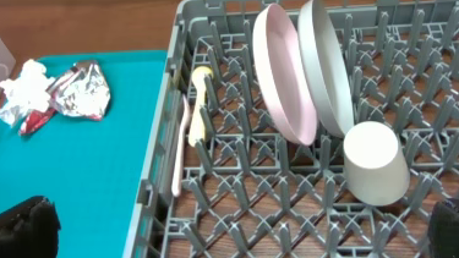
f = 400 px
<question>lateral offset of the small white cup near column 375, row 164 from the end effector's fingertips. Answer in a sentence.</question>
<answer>Relative to the jaws, the side-to-side position of the small white cup near column 375, row 164 is 13.7 centimeters to the right.</answer>
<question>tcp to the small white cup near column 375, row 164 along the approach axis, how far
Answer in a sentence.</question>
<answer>Moving straight along its axis, the tool tip reaches the level of the small white cup near column 375, row 164 after 26.6 centimeters.</answer>
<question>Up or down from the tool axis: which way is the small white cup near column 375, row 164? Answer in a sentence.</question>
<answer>To aim directly at the small white cup near column 375, row 164, the end effector must shift, in its own frame, down.</answer>
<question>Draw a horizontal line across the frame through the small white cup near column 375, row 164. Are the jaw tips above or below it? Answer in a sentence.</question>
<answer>The jaw tips appear below the small white cup near column 375, row 164 in the frame.</answer>
